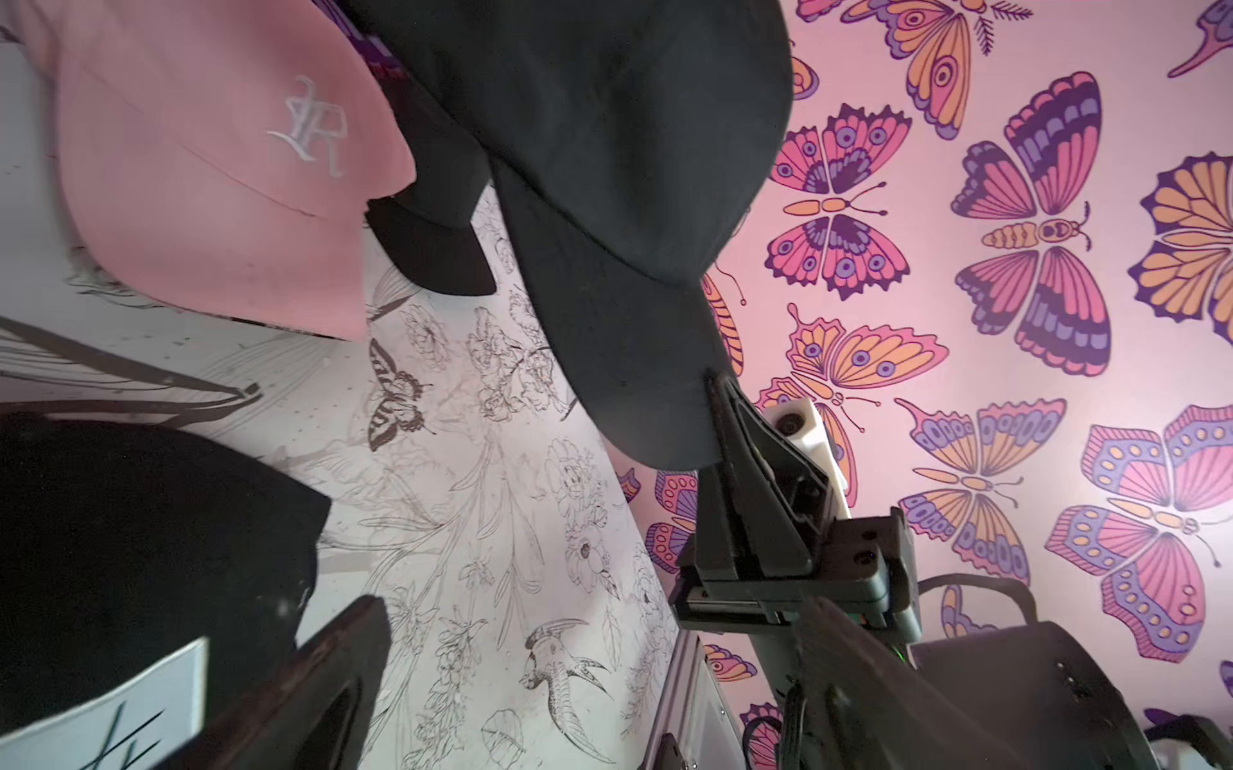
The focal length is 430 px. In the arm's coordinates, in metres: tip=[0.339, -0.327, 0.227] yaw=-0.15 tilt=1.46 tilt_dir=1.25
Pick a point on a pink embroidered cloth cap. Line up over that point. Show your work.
Pink embroidered cloth cap: pixel (219, 199)
Spot straight below the gripper: (141, 766)
Offset right in the image ~ -0.133 m (measured in the arm's xy plane; from this camera angle, the point appears right of the landing spot)
Offset up in the image ~ 0.199 m
Image right, in the arm's axes = (cos(yaw), sin(yaw)) = (cos(-0.15), sin(-0.15)) = (0.989, -0.149)
Image up, in the arm's axes = (-sin(yaw), cos(yaw)) = (0.149, 0.989)
Move = offset right * image right + offset up * image up = -0.133 * (0.989, -0.149) + 0.199 * (0.149, 0.989) = (-0.102, 0.217) m
Goal = tip + move = (0.339, -0.327) + (-0.102, 0.217) = (0.237, -0.110) m
Length of the move = sqrt((-0.102)**2 + 0.217**2) = 0.240 m
Already lined up (within 0.02 m)? 0.240 >= 0.02, so no
